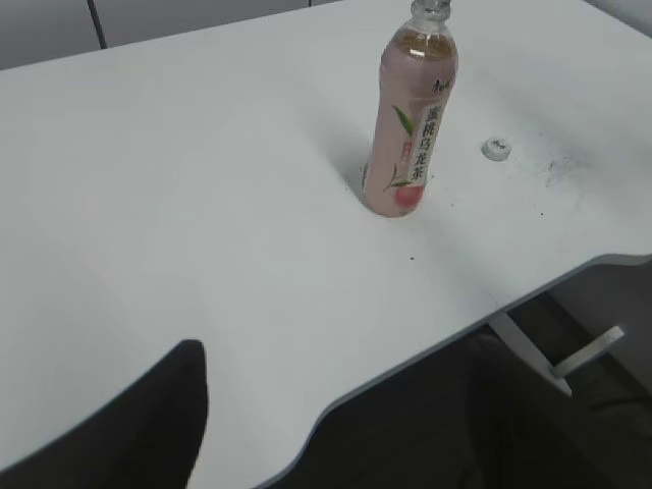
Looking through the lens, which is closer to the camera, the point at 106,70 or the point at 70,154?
the point at 70,154

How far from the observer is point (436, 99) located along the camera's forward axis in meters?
0.406

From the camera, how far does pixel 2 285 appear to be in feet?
1.422

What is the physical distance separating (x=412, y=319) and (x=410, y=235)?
9.4 cm

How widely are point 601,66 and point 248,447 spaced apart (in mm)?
678

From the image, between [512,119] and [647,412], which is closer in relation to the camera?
[512,119]

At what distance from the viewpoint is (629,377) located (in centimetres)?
118.8

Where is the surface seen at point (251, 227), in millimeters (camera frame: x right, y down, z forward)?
(-73, 0, 489)

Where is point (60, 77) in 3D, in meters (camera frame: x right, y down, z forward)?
(-0.331, -0.187, 0.631)

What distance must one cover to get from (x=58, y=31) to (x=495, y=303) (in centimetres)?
67.1

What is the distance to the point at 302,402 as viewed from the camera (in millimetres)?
379

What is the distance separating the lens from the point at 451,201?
1.724ft

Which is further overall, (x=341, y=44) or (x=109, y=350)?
(x=341, y=44)

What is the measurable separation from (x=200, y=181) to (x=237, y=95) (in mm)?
155

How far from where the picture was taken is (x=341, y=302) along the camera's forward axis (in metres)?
0.439

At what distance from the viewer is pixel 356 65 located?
682mm

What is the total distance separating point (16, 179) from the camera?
515 millimetres
